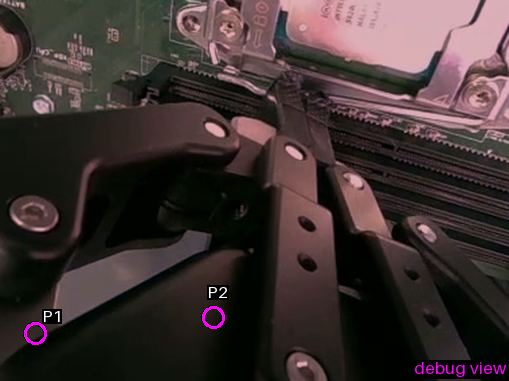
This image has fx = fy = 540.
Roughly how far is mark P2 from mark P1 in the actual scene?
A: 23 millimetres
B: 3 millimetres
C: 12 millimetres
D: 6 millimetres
A

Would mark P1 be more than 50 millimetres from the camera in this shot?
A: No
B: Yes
B

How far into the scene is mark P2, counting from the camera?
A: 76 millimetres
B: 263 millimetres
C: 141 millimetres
A

